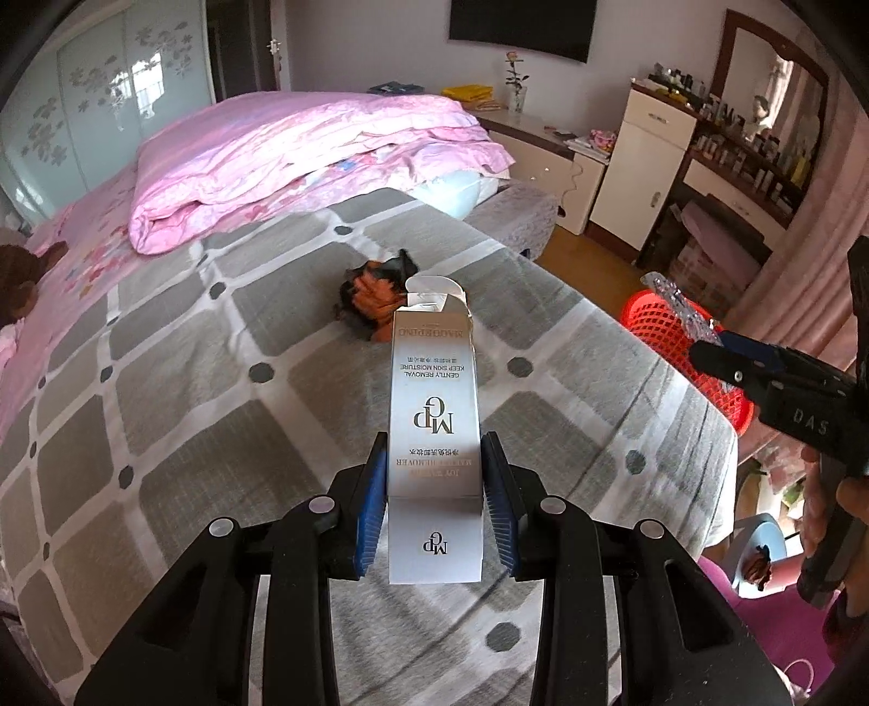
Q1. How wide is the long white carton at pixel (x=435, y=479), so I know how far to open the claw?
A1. 3.1cm

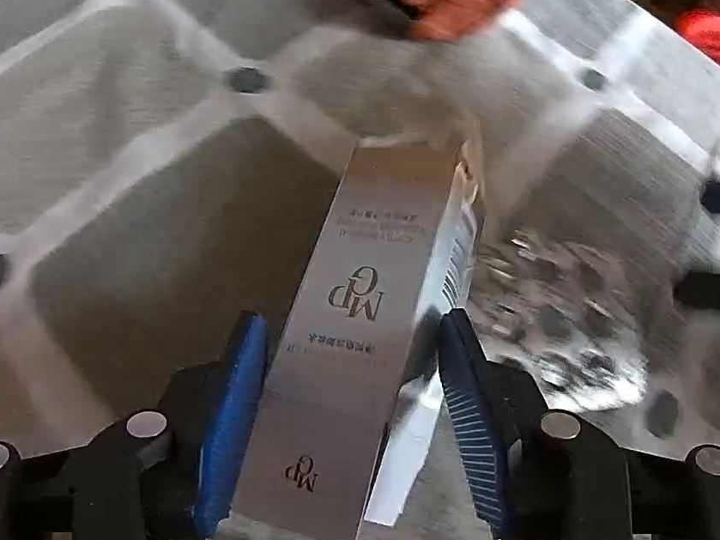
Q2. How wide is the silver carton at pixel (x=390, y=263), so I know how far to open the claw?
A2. 3.5cm

